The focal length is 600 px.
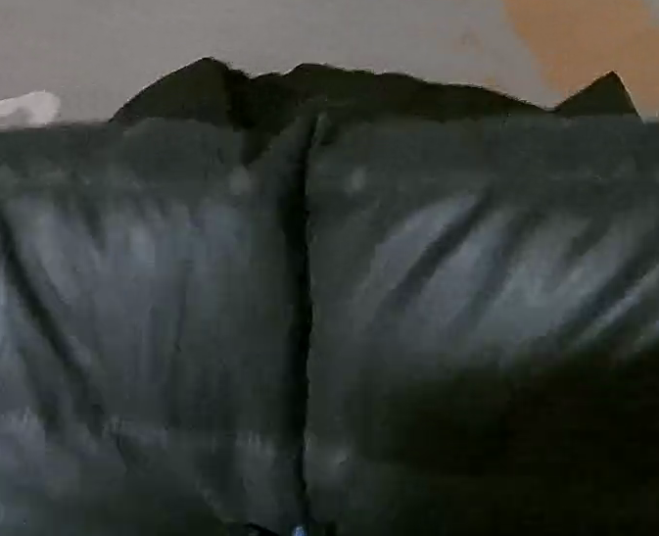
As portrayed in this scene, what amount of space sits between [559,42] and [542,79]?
1.21 inches

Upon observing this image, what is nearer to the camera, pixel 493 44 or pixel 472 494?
pixel 472 494

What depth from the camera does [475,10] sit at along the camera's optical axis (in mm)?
256

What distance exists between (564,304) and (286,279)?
5.3 cm

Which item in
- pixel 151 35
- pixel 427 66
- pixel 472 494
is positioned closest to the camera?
pixel 472 494

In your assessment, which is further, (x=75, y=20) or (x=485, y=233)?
(x=75, y=20)

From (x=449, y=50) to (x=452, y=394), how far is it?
178 mm

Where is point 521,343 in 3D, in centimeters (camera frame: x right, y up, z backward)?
(3.5, -1.3, -10.7)

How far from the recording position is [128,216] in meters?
0.119

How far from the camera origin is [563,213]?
0.111 m

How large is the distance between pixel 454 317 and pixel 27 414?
0.088m

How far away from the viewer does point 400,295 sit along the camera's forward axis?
112 millimetres

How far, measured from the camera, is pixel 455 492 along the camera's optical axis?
102 mm

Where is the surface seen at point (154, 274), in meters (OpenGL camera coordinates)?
(-0.035, -0.001, -0.117)

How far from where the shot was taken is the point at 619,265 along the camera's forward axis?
0.353ft

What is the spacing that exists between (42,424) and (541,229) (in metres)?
0.106

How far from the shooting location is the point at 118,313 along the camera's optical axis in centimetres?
11.6

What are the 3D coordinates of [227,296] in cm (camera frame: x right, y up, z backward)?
(-2.0, -0.5, -11.6)

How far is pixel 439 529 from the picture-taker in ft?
0.326

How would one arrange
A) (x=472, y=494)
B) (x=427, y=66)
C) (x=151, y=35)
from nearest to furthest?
1. (x=472, y=494)
2. (x=427, y=66)
3. (x=151, y=35)

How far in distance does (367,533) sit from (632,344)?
6.2cm

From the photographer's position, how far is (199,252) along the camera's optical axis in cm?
11.7

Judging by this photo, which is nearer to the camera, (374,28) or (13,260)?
(13,260)
